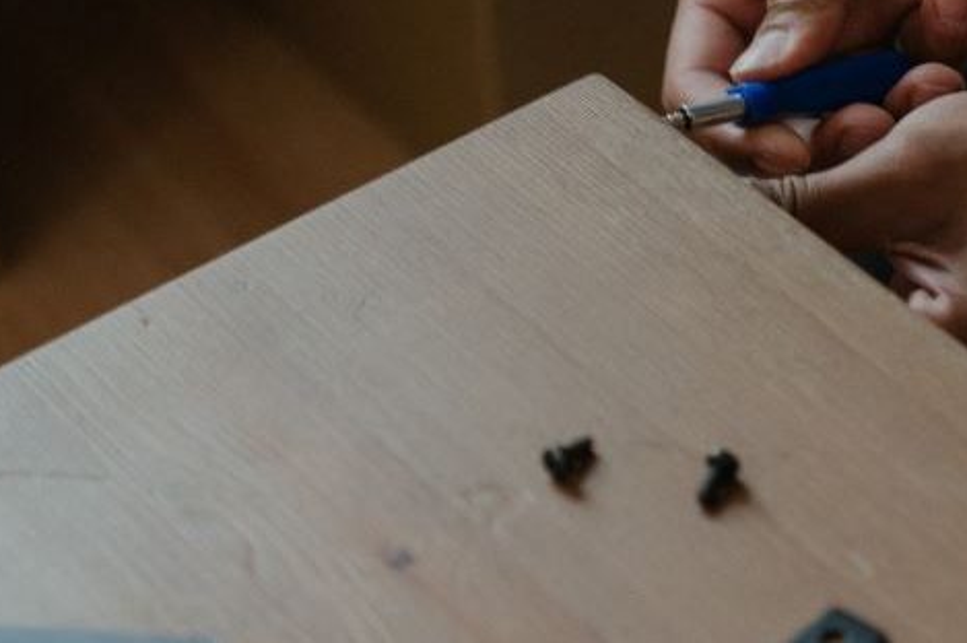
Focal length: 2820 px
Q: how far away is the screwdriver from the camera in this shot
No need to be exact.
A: Approx. 1.2 meters
